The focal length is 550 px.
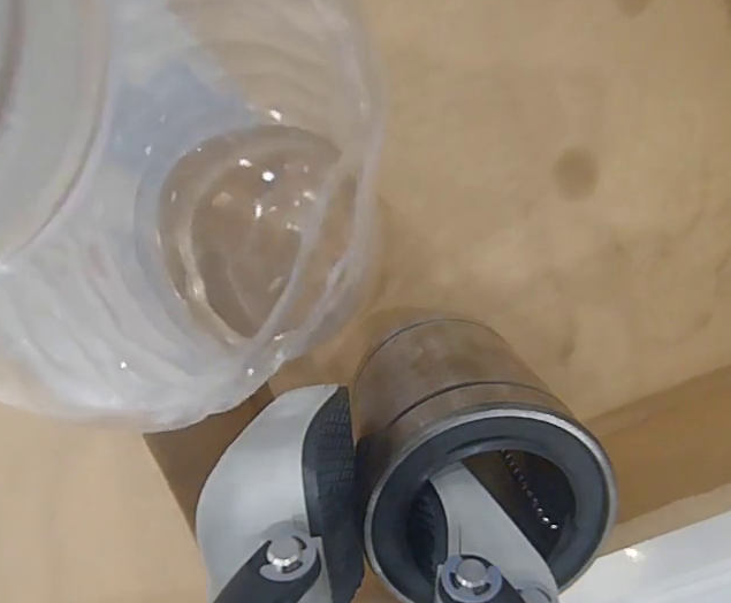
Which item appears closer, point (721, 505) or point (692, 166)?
point (721, 505)

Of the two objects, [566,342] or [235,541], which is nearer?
[235,541]

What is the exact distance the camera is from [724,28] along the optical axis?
0.635 ft

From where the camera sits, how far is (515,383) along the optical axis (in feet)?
0.385

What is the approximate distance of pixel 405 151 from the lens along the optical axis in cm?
19.9

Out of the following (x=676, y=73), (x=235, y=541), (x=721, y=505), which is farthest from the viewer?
(x=676, y=73)

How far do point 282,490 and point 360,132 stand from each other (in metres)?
0.134

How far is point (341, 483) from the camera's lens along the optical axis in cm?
11.2

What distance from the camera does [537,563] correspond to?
0.292ft

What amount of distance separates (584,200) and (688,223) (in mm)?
37

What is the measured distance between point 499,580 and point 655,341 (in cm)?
14.4

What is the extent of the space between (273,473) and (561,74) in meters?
0.163

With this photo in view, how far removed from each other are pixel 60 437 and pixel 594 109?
0.633 feet

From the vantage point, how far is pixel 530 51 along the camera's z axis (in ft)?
0.645

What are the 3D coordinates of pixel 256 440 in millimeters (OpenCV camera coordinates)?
(-22, 28, 110)

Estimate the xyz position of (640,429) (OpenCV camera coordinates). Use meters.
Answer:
(0.095, 0.043, 0.183)

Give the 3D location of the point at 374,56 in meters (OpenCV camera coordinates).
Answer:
(0.003, -0.078, 0.199)

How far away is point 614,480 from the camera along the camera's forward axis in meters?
0.107

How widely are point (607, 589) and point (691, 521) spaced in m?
0.099

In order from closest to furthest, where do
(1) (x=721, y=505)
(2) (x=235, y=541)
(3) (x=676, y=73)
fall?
(2) (x=235, y=541) → (1) (x=721, y=505) → (3) (x=676, y=73)

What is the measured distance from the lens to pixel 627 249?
19.6cm

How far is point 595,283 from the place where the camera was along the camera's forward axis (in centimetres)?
19.7
